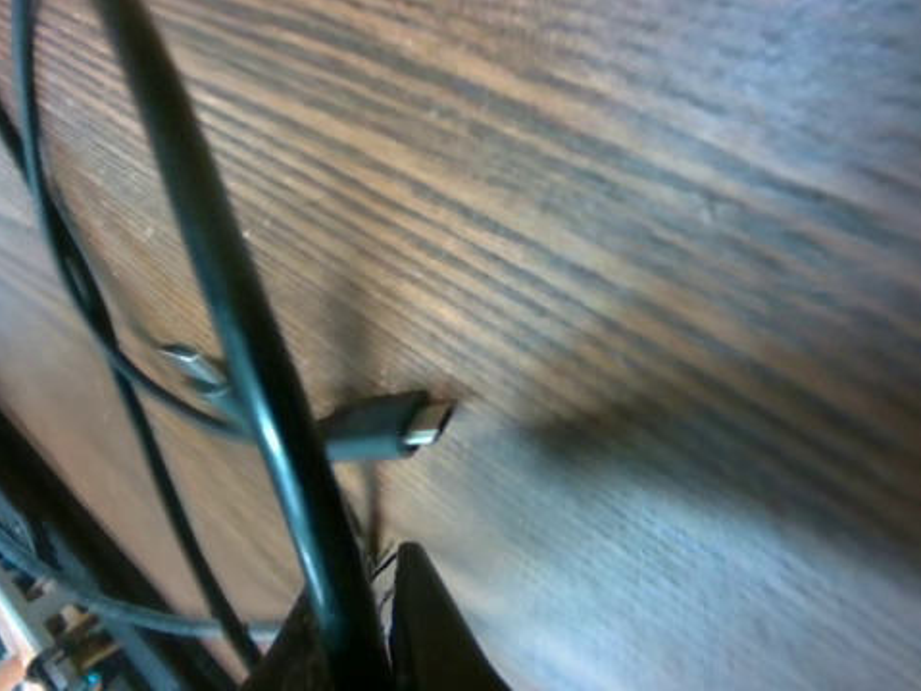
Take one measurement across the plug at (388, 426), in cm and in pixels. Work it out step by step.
True size ≈ 1.2 cm
Edges: (384, 395), (393, 458)
Size in pixels = √((393 - 384)² + (458 - 395)²) = 64 px
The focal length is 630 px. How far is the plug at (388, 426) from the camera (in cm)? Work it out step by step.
Depth = focal length · true size / size in pixels = 630 · 1.2 / 64 = 11.8 cm
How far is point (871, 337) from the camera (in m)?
0.06
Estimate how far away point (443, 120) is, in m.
0.09
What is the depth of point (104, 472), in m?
0.30
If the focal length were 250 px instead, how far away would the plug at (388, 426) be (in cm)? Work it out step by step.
Depth = focal length · true size / size in pixels = 250 · 1.2 / 64 = 4.7 cm
